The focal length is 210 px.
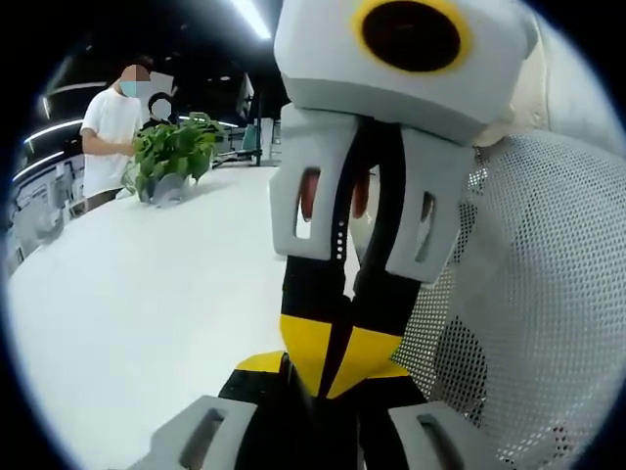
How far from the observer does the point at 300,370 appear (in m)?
0.086

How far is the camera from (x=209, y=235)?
283 millimetres

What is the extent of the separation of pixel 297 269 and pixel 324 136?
0.175ft

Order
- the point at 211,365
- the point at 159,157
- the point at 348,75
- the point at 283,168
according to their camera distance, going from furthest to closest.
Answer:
the point at 159,157, the point at 211,365, the point at 283,168, the point at 348,75

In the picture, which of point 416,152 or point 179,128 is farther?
point 179,128

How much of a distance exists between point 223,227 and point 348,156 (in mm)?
298

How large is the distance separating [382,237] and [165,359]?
0.159 m

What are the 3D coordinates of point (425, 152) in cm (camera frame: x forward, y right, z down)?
(6.4, 3.8, -3.7)

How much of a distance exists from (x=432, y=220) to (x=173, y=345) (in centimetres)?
17.9

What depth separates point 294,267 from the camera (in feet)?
0.268

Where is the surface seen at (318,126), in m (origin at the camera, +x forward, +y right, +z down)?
(0.069, -0.002, -0.047)

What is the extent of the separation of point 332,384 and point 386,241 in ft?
0.235

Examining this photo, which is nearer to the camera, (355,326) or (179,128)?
(355,326)

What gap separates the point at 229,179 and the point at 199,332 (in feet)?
2.695

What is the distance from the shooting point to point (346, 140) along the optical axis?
7.0cm

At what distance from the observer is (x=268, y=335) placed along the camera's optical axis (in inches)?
5.47

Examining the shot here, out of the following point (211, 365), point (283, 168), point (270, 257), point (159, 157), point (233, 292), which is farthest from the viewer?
point (159, 157)

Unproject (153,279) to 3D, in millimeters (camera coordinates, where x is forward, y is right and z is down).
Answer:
(172, -191, 32)

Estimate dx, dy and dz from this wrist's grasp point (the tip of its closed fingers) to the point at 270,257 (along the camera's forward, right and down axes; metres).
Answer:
(0.116, -0.061, -0.043)

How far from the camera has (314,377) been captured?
86 millimetres

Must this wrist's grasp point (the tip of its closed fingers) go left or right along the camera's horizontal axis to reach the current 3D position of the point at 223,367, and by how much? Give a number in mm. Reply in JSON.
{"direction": "left", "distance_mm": 63}

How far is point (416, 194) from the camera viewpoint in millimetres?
69

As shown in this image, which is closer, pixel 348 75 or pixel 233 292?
pixel 348 75

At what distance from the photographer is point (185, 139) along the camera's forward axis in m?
0.451

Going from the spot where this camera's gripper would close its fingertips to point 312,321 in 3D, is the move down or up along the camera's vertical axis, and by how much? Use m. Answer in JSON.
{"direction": "up", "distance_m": 0.021}

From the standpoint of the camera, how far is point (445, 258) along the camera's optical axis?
0.073 m

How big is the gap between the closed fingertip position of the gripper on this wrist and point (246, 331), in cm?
5.7
